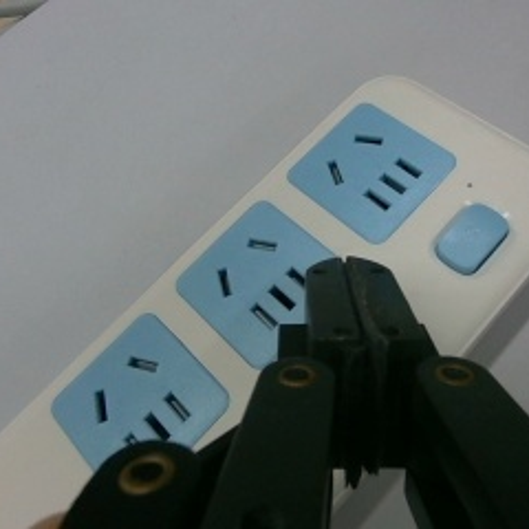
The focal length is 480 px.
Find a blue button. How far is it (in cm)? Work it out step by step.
Position in the image: (472, 236)
Edges: (453, 222), (490, 253)
Apparent size = √((490 - 453)² + (253 - 222)²) = 48 px
True size ≈ 1.2 cm
Distance from the camera = focal length · true size / apparent size = 480 · 1.2 / 48 = 12.0 cm
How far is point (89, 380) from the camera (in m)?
0.119
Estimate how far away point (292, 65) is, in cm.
19.4
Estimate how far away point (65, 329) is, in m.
0.160
